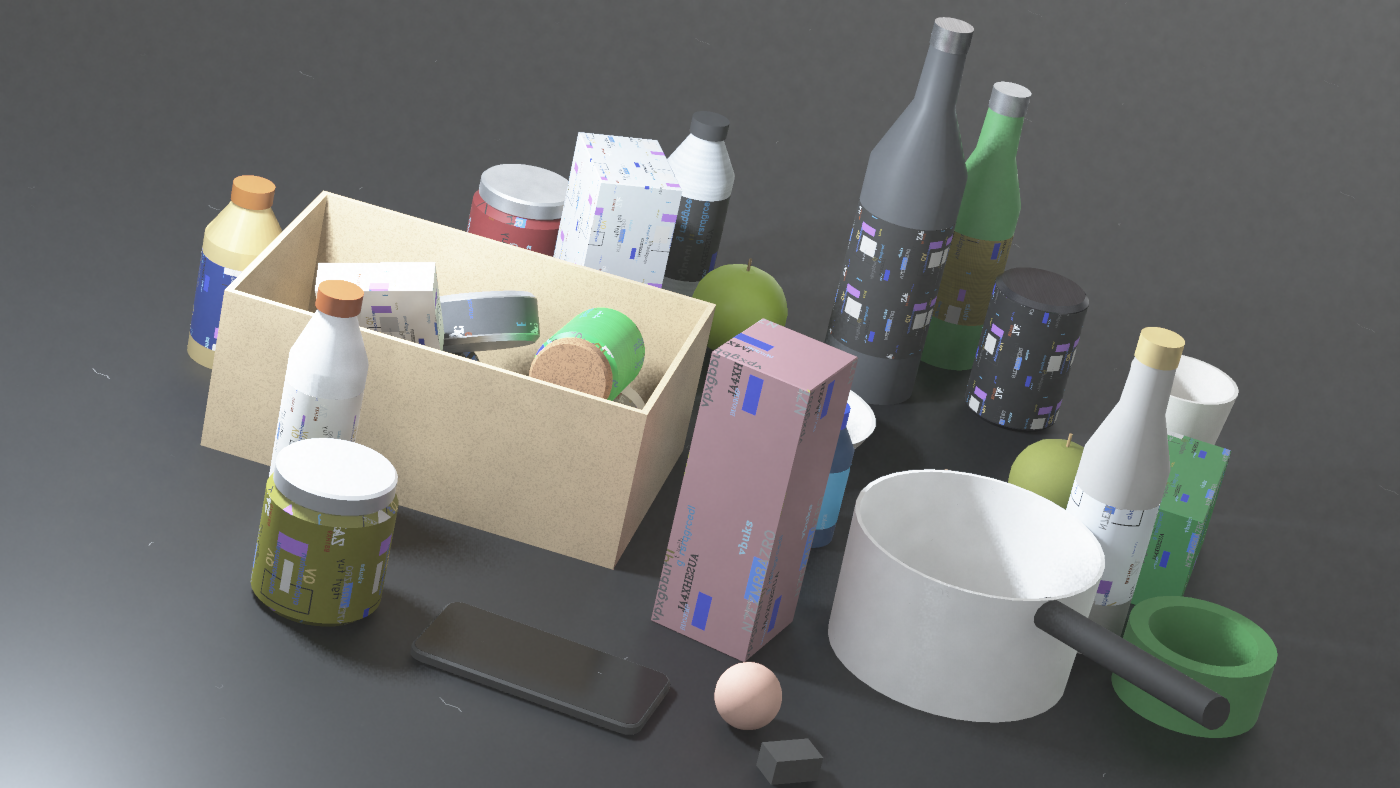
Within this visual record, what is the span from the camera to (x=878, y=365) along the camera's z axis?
256.4 centimetres

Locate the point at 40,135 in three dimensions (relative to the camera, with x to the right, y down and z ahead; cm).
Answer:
(-53.5, -21.0, 271.0)

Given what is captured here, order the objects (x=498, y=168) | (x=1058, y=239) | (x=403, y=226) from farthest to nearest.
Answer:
(x=1058, y=239), (x=498, y=168), (x=403, y=226)

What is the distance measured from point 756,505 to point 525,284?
0.348 m

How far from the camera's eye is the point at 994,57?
3.348 meters

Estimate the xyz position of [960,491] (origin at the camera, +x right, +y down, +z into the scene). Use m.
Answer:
(0.179, 0.067, 2.293)

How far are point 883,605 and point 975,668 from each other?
7.2 centimetres

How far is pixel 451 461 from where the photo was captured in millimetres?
2263

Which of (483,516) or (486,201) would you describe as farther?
(486,201)

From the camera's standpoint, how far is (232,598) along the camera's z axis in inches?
83.99

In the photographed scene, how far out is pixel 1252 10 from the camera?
3.656 metres

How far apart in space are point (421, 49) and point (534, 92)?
11.9cm

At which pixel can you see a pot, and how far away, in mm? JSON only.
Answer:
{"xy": [976, 633], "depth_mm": 2152}

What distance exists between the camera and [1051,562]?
228.2 centimetres

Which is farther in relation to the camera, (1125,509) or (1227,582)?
(1227,582)

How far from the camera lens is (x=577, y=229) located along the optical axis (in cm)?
246.5

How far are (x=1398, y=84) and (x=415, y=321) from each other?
62.66 inches

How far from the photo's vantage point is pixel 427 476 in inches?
89.44
